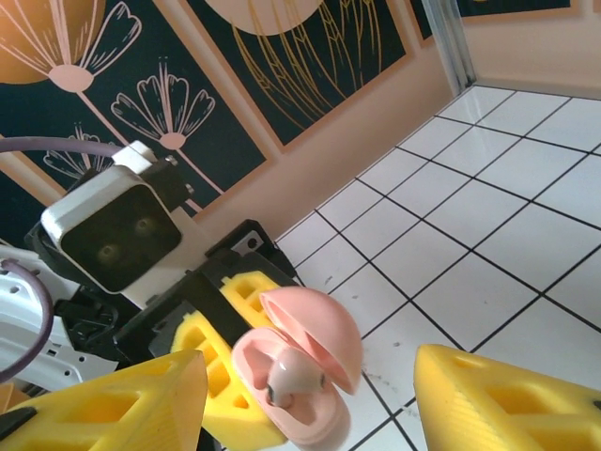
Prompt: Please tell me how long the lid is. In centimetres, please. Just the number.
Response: 3.6

